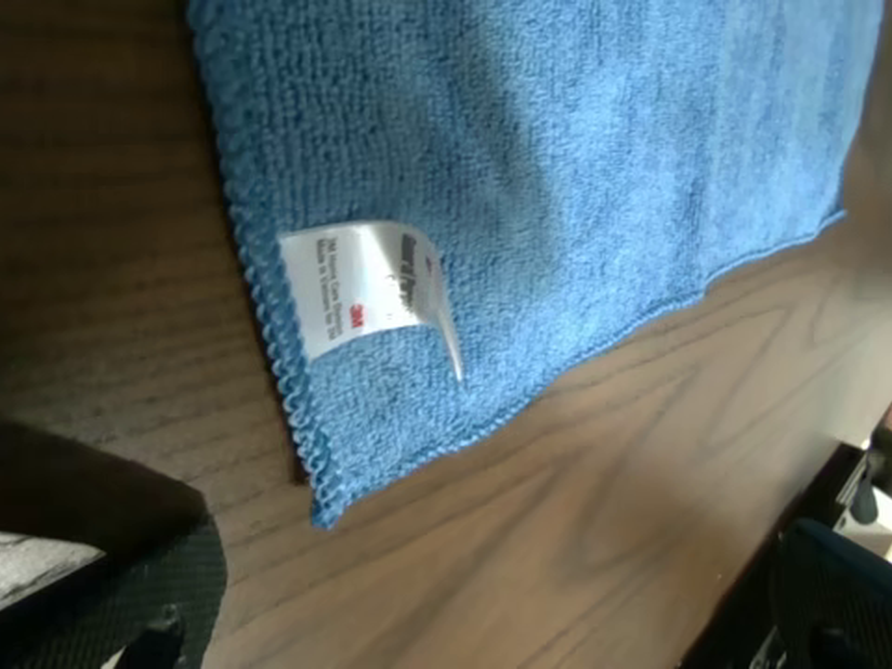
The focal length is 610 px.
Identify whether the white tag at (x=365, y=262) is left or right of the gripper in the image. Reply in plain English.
For alignment with the white tag at (x=365, y=262), the direction of travel is left.
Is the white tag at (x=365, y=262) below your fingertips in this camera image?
No.
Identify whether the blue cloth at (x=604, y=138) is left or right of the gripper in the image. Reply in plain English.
For alignment with the blue cloth at (x=604, y=138), the direction of travel is right.
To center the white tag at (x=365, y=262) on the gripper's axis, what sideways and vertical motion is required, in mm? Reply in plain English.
In the tool frame, pointing the fingers straight at the white tag at (x=365, y=262) calls for a shift of 20 mm to the left and 38 mm up.
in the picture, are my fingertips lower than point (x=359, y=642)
No.
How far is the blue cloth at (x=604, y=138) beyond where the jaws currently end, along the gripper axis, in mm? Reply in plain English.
The blue cloth at (x=604, y=138) lies ahead of the gripper tips, along the gripper axis, by 81 mm.
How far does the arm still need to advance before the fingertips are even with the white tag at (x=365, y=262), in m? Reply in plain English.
The approach depth from the fingertips to the white tag at (x=365, y=262) is about 0.027 m.
